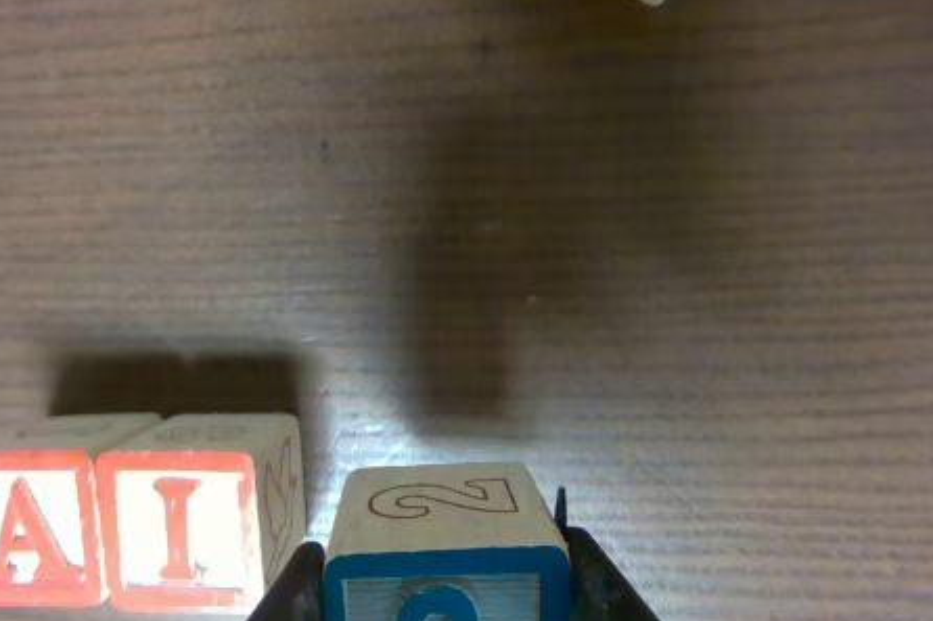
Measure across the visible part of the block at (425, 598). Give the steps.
Actual size: about 2.8 cm
Opposite edges: (325, 598), (567, 598)
Apparent size = 567 - 325 = 242 px
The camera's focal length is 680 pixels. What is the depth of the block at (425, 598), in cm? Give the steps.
Depth = focal length * actual size / apparent size = 680 * 2.8 / 242 = 7.9 cm
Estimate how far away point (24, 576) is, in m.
0.128
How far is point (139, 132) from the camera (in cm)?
14.5
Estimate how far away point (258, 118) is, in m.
0.142
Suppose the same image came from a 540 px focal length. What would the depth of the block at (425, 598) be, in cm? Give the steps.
Depth = focal length * actual size / apparent size = 540 * 2.8 / 242 = 6.2 cm
